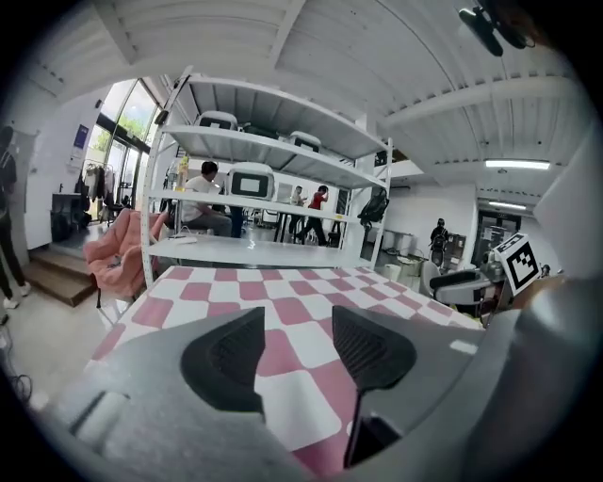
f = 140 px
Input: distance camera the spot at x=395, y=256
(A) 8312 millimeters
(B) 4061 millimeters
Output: B
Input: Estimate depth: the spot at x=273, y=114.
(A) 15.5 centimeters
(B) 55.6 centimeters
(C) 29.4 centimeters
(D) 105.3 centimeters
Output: D
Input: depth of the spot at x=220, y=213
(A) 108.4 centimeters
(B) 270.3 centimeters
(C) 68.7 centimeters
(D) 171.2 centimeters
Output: D
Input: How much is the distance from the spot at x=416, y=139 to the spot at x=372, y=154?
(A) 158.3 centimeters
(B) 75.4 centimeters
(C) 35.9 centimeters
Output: A
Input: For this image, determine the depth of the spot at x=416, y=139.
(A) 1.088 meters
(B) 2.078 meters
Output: B
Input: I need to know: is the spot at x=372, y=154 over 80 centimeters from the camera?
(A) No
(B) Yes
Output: B
